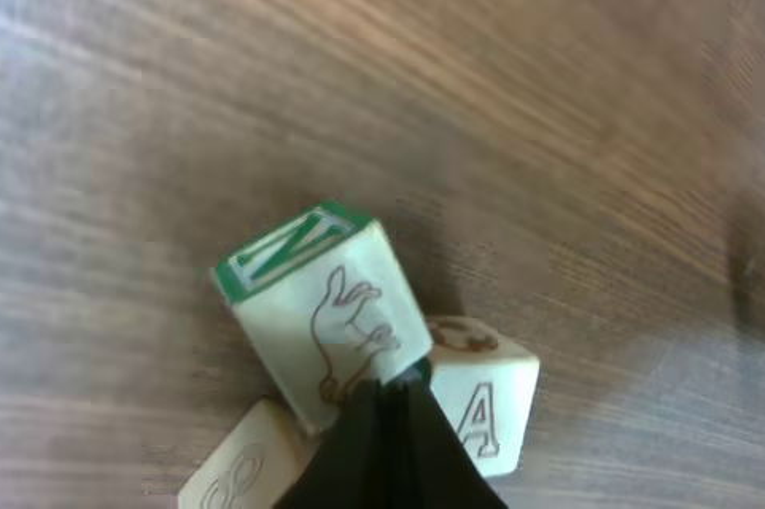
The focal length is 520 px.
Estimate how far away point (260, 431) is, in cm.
11.0
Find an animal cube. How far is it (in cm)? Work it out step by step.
Pixel: (312, 283)
Edge pixels: (258, 352), (401, 269)
Span in pixels = sqrt((401 - 258)^2 + (352 - 269)^2) = 165 px
Physical span: about 2.9 cm
Distance from the camera = focal length * physical span / span in pixels = 520 * 2.9 / 165 = 9.1 cm
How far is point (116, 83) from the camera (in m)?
0.096
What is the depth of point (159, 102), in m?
0.100
